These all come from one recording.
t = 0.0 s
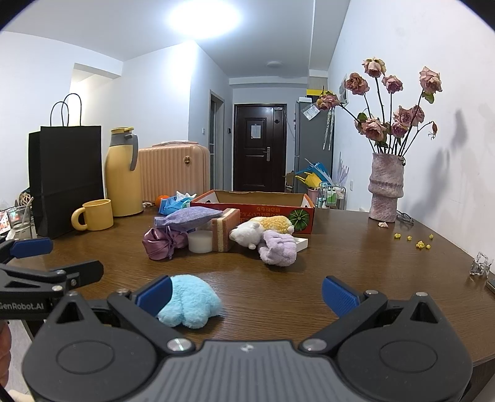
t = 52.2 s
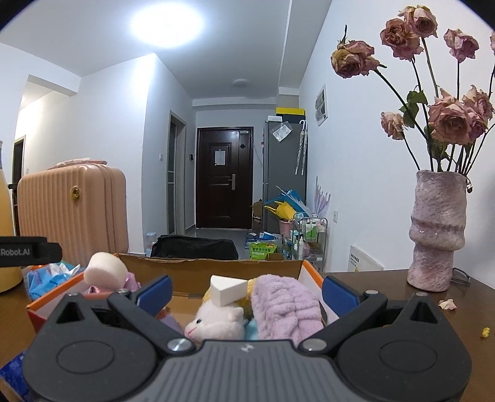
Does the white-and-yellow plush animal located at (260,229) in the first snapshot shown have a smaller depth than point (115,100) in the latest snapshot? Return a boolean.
True
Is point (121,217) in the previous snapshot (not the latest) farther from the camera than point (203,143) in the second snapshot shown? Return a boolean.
False
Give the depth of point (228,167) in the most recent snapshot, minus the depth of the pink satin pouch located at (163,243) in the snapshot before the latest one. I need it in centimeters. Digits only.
422
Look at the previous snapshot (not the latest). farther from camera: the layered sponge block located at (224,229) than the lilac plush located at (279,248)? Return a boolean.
True
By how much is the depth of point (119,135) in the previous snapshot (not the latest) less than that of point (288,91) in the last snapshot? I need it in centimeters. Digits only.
260
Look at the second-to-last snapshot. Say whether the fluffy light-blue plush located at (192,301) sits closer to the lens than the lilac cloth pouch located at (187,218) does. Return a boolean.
True
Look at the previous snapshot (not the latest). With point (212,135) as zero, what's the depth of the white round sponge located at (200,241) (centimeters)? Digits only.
-361
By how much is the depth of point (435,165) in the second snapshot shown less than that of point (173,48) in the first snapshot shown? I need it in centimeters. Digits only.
225
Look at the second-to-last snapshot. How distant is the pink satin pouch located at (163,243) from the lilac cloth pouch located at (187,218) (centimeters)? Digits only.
7
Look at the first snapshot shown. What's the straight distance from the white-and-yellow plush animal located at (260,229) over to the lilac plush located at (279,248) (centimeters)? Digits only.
8
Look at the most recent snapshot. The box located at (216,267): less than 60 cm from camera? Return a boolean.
True
